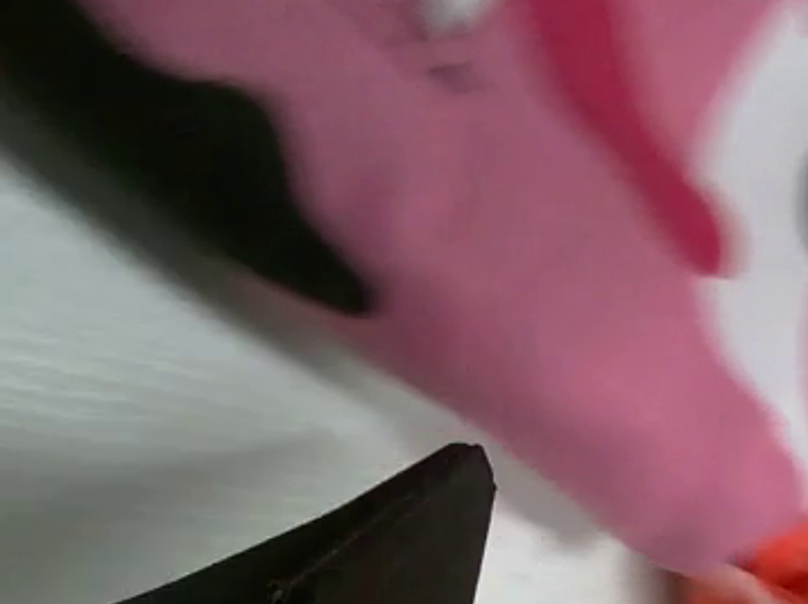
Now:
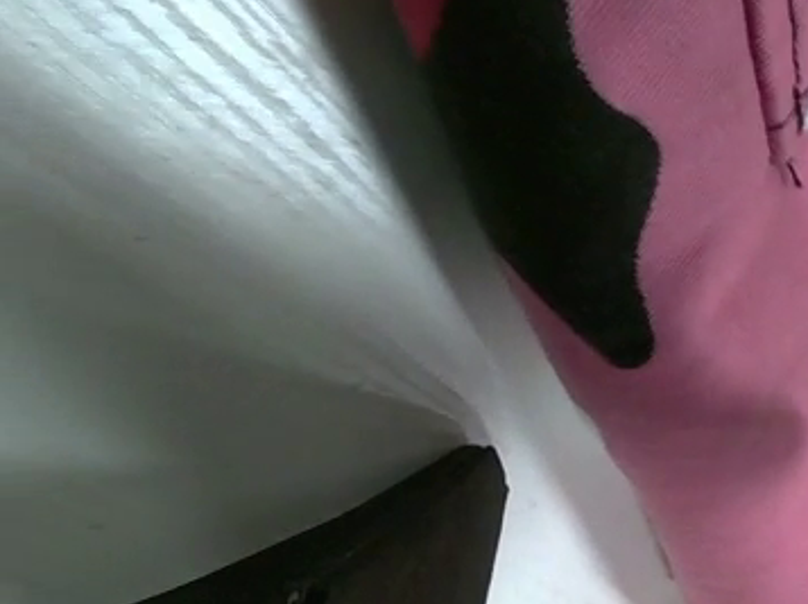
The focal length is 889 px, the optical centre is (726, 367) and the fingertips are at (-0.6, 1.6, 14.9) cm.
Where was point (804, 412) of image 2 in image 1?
[599, 306]
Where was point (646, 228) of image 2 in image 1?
[299, 183]
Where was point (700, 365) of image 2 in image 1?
[442, 293]
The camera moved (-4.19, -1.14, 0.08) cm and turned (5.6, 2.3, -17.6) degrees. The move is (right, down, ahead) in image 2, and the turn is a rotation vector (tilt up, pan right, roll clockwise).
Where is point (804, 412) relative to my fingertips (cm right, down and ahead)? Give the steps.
In image 1: (599, 306)
Lens distortion: small
Corrected for the turn = (599, 306) rotated by (-5.6, -2.3, 17.6) degrees = (575, 350)
Shift in x = 575 - 804 = -229 px
Pixels from centre = 575 - 726 = -151 px
Depth = (focal length · move right - pixels from centre · move ahead) / shift = (889 · (-4.19) - (-151) · 0.08) / (-229) = (-3724.91 - (-12.08)) / (-229) = -3712.83 / (-229) = 16.2 cm
Right of the camera = (x - centre x) · depth / focal length = (804 - 726) · 16.2 / 889 = 1.4 cm
Down from the camera = (y - centre y) · depth / focal length = (412 - 367) · 16.2 / 889 = 0.8 cm
From the fingertips = (right, down, depth) - fingertips = (1.4, 0.8, 16.2) - (-0.6, 1.6, 14.9) = (2.0, -0.8, 1.3) cm
Is that point where the fingertips would close? maybe
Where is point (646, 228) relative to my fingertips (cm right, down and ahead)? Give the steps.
In image 1: (299, 183)
Lens distortion: small
Corrected for the turn = (299, 183) rotated by (-5.6, -2.3, 17.6) degrees = (328, 144)
Shift in x = 328 - 646 = -318 px
Pixels from centre = 328 - 726 = -398 px
Depth = (focal length · move right - pixels from centre · move ahead) / shift = (889 · (-4.19) - (-398) · 0.08) / (-318) = (-3724.91 - (-31.84)) / (-318) = -3693.07 / (-318) = 11.6 cm
Right of the camera = (x - centre x) · depth / focal length = (646 - 726) · 11.6 / 889 = -1.0 cm
Down from the camera = (y - centre y) · depth / focal length = (228 - 367) · 11.6 / 889 = -1.8 cm
From the fingertips = (right, down, depth) - fingertips = (-1.0, -1.8, 11.6) - (-0.6, 1.6, 14.9) = (-0.4, -3.4, -3.3) cm
Is that point where the fingertips would close? no
